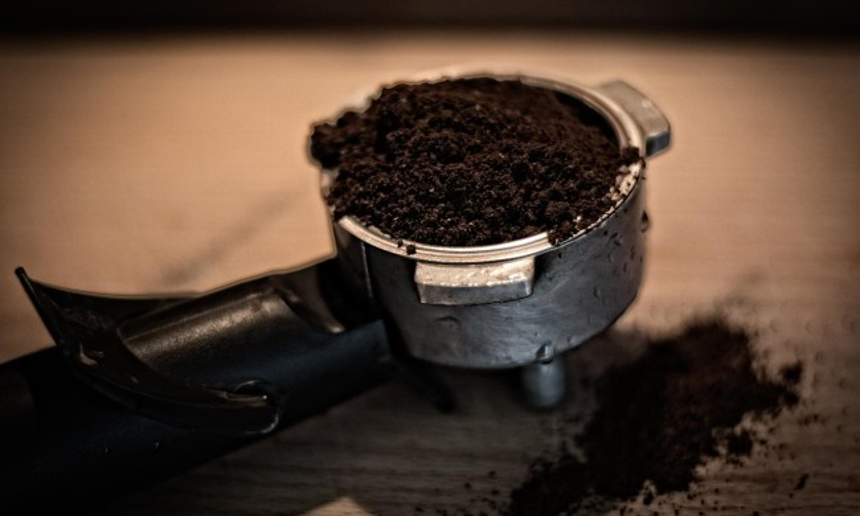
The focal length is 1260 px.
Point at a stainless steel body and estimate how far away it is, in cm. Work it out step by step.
Location: (519, 271)
Endpoints: (397, 335), (667, 144)
Span in the image = √((667 - 397)² + (335 - 144)²) = 331 px
True span ≈ 6.5 cm
Depth = focal length × true span / span in the image = 1260 × 6.5 / 331 = 24.7 cm
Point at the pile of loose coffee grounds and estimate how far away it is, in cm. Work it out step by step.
Location: (473, 163)
Endpoints: (311, 152), (637, 160)
Span in the image = √((637 - 311)² + (160 - 152)²) = 326 px
True span ≈ 6.5 cm
Depth = focal length × true span / span in the image = 1260 × 6.5 / 326 = 25.1 cm
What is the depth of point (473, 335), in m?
0.25
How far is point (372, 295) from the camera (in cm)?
25.9
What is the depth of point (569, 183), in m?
0.25
